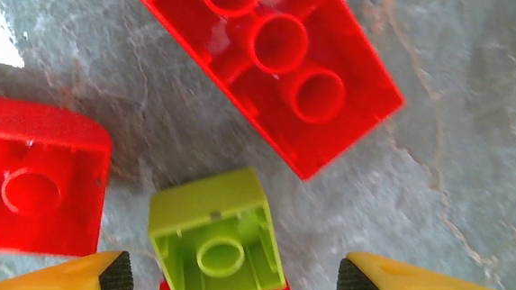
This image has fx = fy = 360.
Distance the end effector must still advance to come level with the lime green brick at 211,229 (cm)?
0.8 cm from the fingertips.

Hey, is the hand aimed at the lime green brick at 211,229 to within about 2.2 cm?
yep

